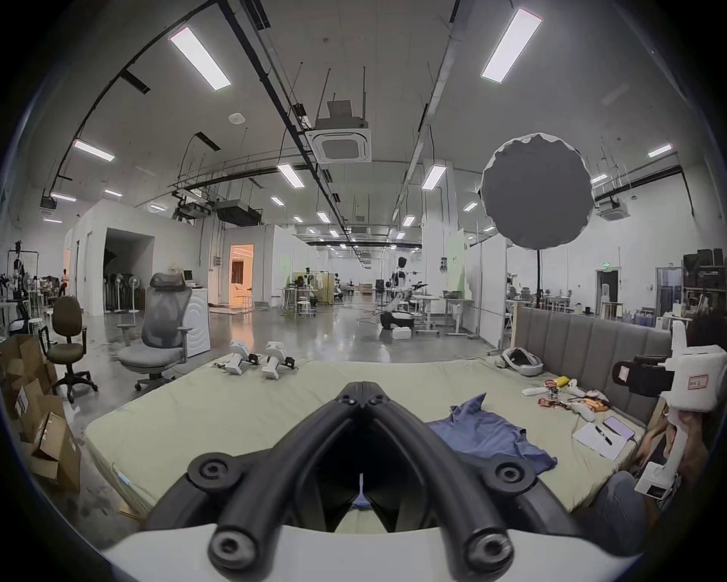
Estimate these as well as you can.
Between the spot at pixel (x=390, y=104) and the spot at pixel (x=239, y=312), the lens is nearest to the spot at pixel (x=390, y=104).
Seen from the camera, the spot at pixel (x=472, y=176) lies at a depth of 6.33m.
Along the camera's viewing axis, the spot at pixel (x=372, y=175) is 7.13m out.
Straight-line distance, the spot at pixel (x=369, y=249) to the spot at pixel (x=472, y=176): 4.83m.
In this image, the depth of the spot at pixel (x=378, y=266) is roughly 8.33m.
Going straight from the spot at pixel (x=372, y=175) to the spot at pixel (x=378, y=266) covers 3.48m.
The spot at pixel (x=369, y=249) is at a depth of 8.33m.
